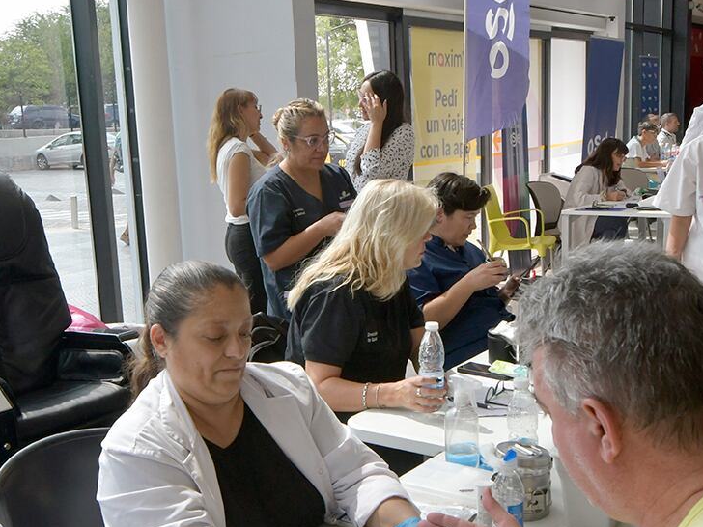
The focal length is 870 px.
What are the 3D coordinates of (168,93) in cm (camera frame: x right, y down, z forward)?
(-104, -96, 500)

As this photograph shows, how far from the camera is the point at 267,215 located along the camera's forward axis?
3.64 meters

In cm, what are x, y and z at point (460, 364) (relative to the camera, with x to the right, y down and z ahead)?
(37, 34, 295)

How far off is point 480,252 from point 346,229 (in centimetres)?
107

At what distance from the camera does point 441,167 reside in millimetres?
7175

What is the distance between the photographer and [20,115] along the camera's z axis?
16.3 feet

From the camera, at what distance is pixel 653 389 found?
89cm

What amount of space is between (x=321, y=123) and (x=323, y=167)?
28 cm

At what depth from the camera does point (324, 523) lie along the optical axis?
1816 millimetres

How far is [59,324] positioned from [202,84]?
202 cm

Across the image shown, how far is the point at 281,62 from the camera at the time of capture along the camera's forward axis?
16.3 ft

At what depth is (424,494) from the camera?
1885mm

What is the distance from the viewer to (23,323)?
3633 millimetres

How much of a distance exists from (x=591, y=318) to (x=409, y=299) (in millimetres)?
1917

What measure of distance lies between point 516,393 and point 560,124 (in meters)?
8.32

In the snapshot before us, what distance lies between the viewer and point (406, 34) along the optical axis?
258 inches

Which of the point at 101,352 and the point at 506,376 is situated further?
the point at 101,352

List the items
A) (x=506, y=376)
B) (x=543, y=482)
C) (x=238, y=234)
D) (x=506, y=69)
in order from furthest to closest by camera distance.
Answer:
(x=506, y=69)
(x=238, y=234)
(x=506, y=376)
(x=543, y=482)

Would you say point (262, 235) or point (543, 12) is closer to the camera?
point (262, 235)

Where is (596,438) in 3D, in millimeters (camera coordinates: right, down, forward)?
(266, 191, 941)

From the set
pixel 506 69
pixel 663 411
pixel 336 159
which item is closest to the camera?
pixel 663 411

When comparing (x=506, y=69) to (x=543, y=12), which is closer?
(x=506, y=69)

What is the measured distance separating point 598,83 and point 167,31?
615cm
